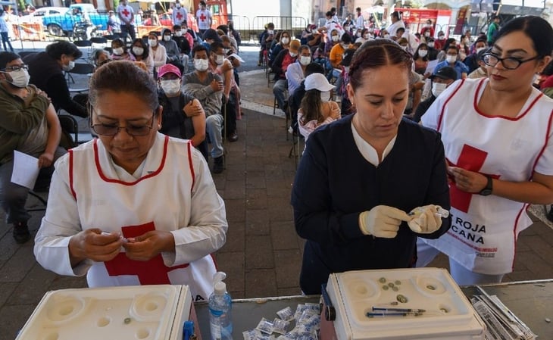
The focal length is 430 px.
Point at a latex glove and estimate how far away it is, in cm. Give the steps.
Location: (382, 221)
Endpoints: (359, 224), (410, 217)
Span in pixels = sqrt((410 - 359)^2 + (224 - 217)^2) = 51 px
Physical span ≈ 13.2 cm
Depth = focal length * physical span / span in pixels = 430 * 13.2 / 51 = 111.3 cm
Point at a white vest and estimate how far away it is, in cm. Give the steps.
Location: (139, 213)
Endpoints: (95, 140), (195, 299)
Span in pixels = sqrt((195 - 95)^2 + (299 - 140)^2) = 188 px
Physical span ≈ 54.4 cm
Depth = focal length * physical span / span in pixels = 430 * 54.4 / 188 = 124.4 cm
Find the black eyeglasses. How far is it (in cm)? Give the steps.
Location: (128, 129)
Endpoints: (90, 128), (153, 126)
Span in pixels = sqrt((153 - 90)^2 + (128 - 126)^2) = 63 px
Physical span ≈ 16.7 cm
Depth = focal length * physical span / span in pixels = 430 * 16.7 / 63 = 114.0 cm
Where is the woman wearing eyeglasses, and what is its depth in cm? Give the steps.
Location: (132, 195)
Endpoints: (111, 63), (145, 282)
Span in pixels = sqrt((145 - 111)^2 + (282 - 63)^2) = 222 px
Physical span ≈ 62.9 cm
Depth = focal length * physical span / span in pixels = 430 * 62.9 / 222 = 121.8 cm
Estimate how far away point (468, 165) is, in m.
1.469
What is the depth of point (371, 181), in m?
1.198
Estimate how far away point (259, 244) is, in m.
2.767
